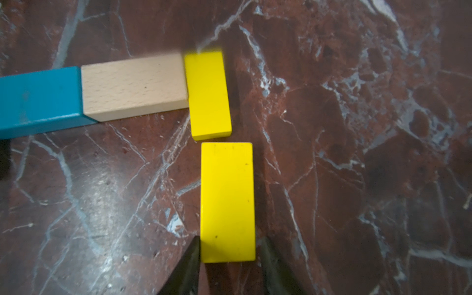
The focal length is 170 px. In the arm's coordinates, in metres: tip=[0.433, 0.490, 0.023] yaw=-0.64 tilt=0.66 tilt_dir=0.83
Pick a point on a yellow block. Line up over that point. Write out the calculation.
Yellow block: at (227, 209)
Going straight down, the gripper lands at: (231, 242)
Error right in the picture: about -0.004 m
Error up in the picture: about 0.018 m
Picture right, in the arm's axes = (cos(yaw), sin(yaw)) = (cos(-0.64), sin(-0.64)) = (0.802, -0.597)
Picture up, in the arm's axes = (-sin(yaw), cos(yaw)) = (0.597, 0.802)
Move = error right * picture right + error up * picture up = -0.004 * (0.802, -0.597) + 0.018 * (0.597, 0.802) = (0.008, 0.017) m
Goal = tip + move = (0.433, 0.490) + (0.008, 0.017) = (0.441, 0.507) m
Length of the move = sqrt(0.008^2 + 0.017^2) = 0.019 m
Lined up already (within 0.02 m)? 0.019 < 0.02, so yes
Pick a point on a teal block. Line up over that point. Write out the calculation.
Teal block: at (40, 96)
Going straight down, the gripper lands at: (231, 242)
Error right in the picture: about -0.111 m
Error up in the picture: about 0.075 m
Picture right, in the arm's axes = (cos(yaw), sin(yaw)) = (cos(-0.64), sin(-0.64)) = (0.802, -0.597)
Picture up, in the arm's axes = (-sin(yaw), cos(yaw)) = (0.597, 0.802)
Move = error right * picture right + error up * picture up = -0.111 * (0.802, -0.597) + 0.075 * (0.597, 0.802) = (-0.044, 0.126) m
Goal = tip + move = (0.433, 0.490) + (-0.044, 0.126) = (0.389, 0.616) m
Length of the move = sqrt((-0.044)^2 + 0.126^2) = 0.133 m
Lined up already (within 0.02 m)? 0.133 >= 0.02, so no
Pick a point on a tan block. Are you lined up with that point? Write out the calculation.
Tan block: at (138, 86)
Going straight down, the gripper lands at: (231, 242)
Error right in the picture: about -0.057 m
Error up in the picture: about 0.083 m
Picture right, in the arm's axes = (cos(yaw), sin(yaw)) = (cos(-0.64), sin(-0.64)) = (0.802, -0.597)
Picture up, in the arm's axes = (-sin(yaw), cos(yaw)) = (0.597, 0.802)
Move = error right * picture right + error up * picture up = -0.057 * (0.802, -0.597) + 0.083 * (0.597, 0.802) = (0.004, 0.101) m
Goal = tip + move = (0.433, 0.490) + (0.004, 0.101) = (0.437, 0.591) m
Length of the move = sqrt(0.004^2 + 0.101^2) = 0.101 m
Lined up (within 0.02 m)? 0.101 >= 0.02, so no
